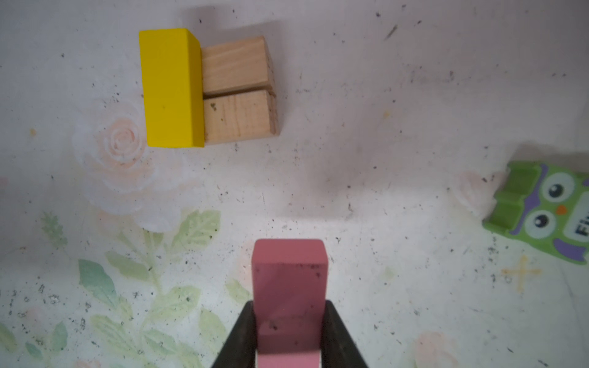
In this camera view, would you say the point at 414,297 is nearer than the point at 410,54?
No

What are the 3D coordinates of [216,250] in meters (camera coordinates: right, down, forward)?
(-0.063, 0.045, 0.178)

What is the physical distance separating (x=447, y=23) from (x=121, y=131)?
25.3cm

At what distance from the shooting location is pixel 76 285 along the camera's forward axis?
0.20 metres

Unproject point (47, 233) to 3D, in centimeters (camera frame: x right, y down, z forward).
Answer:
(-23.0, 3.4, 19.5)

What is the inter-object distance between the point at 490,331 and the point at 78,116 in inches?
14.79

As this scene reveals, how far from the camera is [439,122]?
145mm

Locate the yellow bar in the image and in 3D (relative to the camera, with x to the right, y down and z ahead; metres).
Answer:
(170, 87), at (-0.068, -0.057, 0.118)

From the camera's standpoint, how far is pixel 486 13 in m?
0.13

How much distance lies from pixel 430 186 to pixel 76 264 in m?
0.32

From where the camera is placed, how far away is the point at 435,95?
0.470ft

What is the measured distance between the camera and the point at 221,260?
179mm

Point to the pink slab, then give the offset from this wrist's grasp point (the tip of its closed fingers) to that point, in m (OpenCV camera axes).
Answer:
(290, 287), offset (0.001, -0.018, -0.016)

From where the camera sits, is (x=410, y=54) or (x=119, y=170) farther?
(x=119, y=170)

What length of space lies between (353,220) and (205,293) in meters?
0.14

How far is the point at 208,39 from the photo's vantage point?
15.4cm

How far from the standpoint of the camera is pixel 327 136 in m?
0.15

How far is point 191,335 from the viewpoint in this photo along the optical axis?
0.19m

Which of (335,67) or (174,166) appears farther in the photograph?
(174,166)
